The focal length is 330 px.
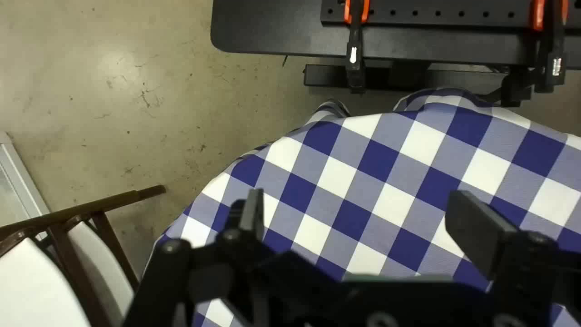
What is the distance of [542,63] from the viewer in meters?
0.395

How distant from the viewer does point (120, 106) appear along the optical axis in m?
1.477

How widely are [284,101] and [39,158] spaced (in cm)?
125.1

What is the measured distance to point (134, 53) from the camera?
4.712ft

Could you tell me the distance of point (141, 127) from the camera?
145.7 centimetres

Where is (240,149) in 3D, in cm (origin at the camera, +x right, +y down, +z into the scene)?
(-20.8, -6.4, 134.3)

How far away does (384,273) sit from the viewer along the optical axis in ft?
1.446

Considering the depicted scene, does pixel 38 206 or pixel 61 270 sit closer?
pixel 61 270

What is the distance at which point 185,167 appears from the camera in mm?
1415

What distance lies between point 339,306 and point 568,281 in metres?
0.090

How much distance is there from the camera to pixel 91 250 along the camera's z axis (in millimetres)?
921

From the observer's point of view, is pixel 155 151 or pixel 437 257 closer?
pixel 437 257

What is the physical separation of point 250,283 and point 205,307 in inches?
18.32

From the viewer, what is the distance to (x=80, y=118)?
1.535 m

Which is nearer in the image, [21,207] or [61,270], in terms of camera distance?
[61,270]

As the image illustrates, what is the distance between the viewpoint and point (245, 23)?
493 mm

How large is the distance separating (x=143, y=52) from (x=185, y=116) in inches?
13.26

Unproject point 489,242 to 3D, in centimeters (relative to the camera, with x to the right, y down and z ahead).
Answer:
(7.6, 3.0, 12.9)

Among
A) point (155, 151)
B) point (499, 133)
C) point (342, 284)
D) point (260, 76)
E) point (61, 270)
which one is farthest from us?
point (155, 151)

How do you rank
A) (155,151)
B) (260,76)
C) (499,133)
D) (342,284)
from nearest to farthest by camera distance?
(342,284)
(499,133)
(260,76)
(155,151)

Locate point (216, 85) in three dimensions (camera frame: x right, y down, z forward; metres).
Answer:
(-0.307, -0.322, 1.350)

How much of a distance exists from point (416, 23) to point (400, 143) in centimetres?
15.3

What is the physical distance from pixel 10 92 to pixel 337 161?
188.7 cm
